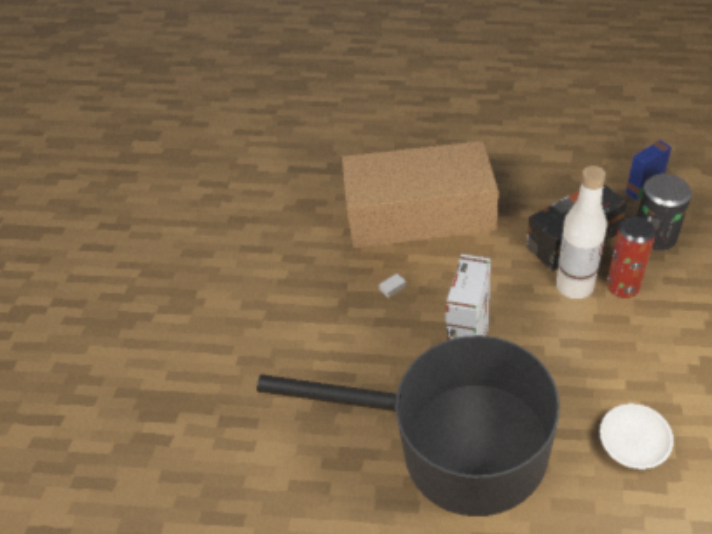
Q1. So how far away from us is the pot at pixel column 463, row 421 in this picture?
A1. Estimated at 98.1 cm.

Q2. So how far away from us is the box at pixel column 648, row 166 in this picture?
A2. Estimated at 117.9 cm.

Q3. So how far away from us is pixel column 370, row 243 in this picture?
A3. Estimated at 122.3 cm.

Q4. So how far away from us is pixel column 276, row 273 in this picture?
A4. Estimated at 121.1 cm.

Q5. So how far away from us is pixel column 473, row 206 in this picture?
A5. Estimated at 117.6 cm.

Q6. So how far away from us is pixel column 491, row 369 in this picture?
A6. Estimated at 98.1 cm.

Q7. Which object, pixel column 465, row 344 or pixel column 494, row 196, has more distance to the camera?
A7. Pixel column 494, row 196 is more distant.

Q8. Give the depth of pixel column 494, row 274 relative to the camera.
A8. It's 115.4 cm away.

